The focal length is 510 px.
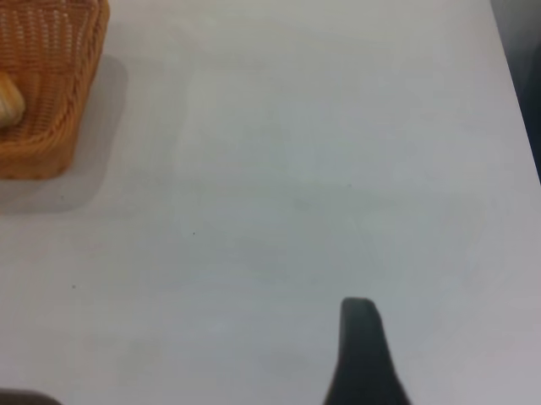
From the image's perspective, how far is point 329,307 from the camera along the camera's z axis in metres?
0.445

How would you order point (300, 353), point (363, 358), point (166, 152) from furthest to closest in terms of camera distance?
1. point (166, 152)
2. point (300, 353)
3. point (363, 358)

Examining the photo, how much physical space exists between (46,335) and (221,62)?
0.337 m

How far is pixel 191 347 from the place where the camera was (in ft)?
1.370

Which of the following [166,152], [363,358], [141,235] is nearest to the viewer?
[363,358]

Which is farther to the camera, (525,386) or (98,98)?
(98,98)

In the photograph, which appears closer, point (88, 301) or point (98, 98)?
point (88, 301)

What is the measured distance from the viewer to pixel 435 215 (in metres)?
0.503

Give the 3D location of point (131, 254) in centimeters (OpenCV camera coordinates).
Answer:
(-11.8, 4.2, 45.4)

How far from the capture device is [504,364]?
1.423 ft

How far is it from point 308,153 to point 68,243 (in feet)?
0.800

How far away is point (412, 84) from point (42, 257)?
0.428m

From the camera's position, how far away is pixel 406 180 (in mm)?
521

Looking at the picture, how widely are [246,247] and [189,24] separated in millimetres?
296

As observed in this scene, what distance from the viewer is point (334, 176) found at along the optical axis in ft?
1.692

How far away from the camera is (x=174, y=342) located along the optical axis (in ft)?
1.372

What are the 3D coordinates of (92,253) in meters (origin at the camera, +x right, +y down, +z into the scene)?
(-0.151, 0.041, 0.451)

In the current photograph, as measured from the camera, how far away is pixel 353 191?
0.508 metres

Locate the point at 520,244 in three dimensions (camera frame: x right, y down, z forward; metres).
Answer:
(0.242, 0.036, 0.494)

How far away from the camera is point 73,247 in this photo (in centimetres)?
45.2

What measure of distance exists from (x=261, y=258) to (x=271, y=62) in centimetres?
24.6

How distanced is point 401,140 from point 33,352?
40.0cm

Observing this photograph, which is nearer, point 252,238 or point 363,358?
point 363,358
